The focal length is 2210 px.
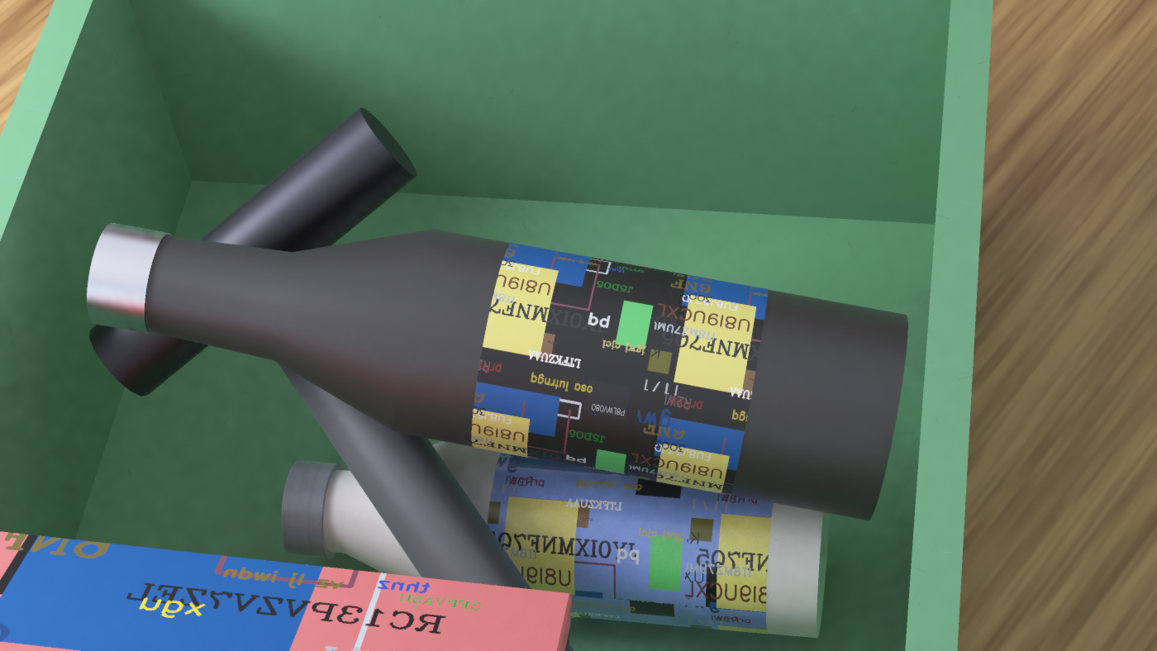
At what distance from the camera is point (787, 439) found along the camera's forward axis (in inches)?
23.89

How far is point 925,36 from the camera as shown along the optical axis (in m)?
0.707

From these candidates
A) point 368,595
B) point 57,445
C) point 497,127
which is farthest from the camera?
point 497,127

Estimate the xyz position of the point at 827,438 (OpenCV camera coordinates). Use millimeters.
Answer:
(68, 31, 605)

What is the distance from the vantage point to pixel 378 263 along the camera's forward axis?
0.622 meters

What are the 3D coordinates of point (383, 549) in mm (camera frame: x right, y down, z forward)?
(-60, 69, 679)

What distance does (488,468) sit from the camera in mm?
672

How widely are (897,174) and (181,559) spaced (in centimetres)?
29.5

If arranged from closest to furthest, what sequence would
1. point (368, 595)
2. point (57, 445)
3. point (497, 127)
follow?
point (368, 595)
point (57, 445)
point (497, 127)

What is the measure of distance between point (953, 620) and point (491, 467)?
17.1 centimetres

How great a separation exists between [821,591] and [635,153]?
17.9 cm

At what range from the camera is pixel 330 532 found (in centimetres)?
68.7

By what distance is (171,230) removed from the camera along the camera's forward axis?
80.6 centimetres

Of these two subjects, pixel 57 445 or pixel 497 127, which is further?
pixel 497 127

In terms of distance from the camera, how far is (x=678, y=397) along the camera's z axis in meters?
0.607

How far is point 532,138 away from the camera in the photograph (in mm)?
776

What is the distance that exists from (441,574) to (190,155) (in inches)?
9.59

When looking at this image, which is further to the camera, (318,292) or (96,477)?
(96,477)

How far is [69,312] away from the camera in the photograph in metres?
0.716

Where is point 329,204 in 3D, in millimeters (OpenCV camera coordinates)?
(-75, -36, 666)

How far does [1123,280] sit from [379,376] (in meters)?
0.287

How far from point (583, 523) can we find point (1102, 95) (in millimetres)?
285
